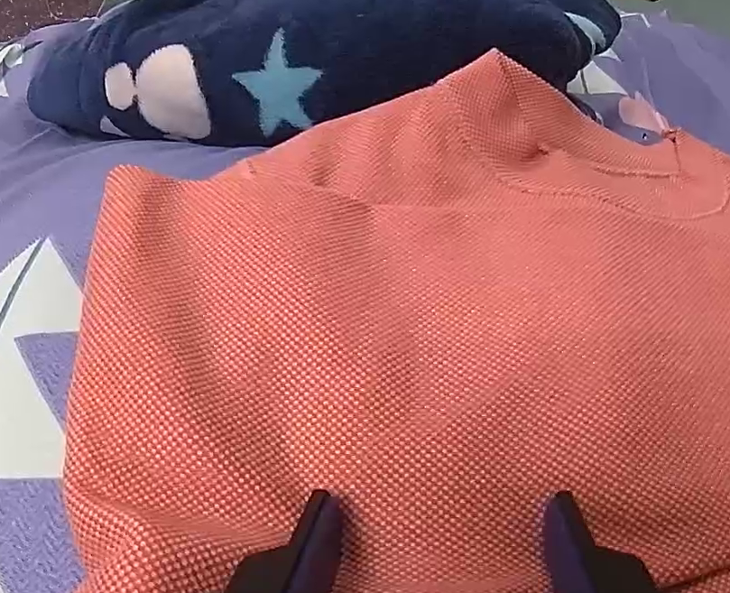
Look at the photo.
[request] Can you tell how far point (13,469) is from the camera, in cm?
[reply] 12 centimeters
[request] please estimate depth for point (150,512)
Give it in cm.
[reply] 10 centimeters
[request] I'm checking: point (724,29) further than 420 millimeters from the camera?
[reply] yes
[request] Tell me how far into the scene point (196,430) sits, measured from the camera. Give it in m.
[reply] 0.12 meters
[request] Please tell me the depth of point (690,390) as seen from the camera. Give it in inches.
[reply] 5 inches
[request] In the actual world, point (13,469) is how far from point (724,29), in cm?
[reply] 114 centimeters
